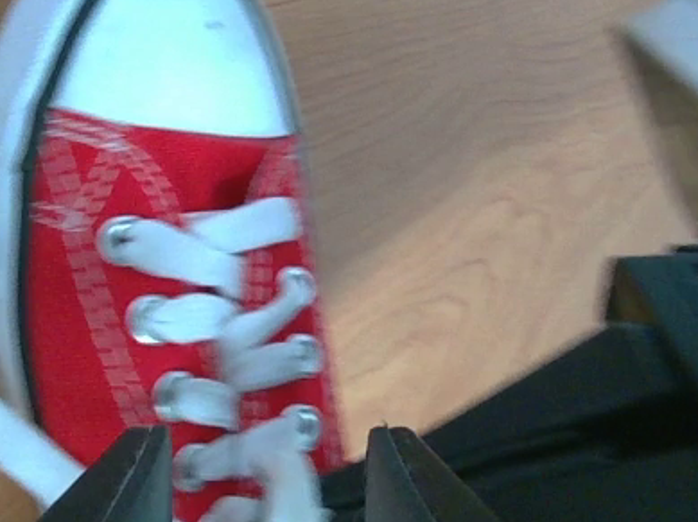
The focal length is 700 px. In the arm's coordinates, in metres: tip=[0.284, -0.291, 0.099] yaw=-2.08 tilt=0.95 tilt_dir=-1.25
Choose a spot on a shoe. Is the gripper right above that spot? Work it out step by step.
Shoe: at (103, 277)
Where the gripper would land: (82, 441)
Error right in the picture ≈ 0.000 m
Error up in the picture ≈ 0.031 m
Picture right, in the arm's axes = (cos(yaw), sin(yaw)) = (cos(-2.08), sin(-2.08)) = (-0.487, -0.873)
Picture up, in the arm's axes = (-sin(yaw), cos(yaw)) = (0.873, -0.487)
Move = error right × picture right + error up × picture up = 0.000 × (-0.487, -0.873) + 0.031 × (0.873, -0.487) = (0.027, -0.015) m
Goal = tip + move = (0.284, -0.291) + (0.027, -0.015) = (0.311, -0.306) m
Distance to move = √(0.027² + (-0.015)²) = 0.031 m
Lined up (within 0.02 m)? 0.031 ≥ 0.02, so no
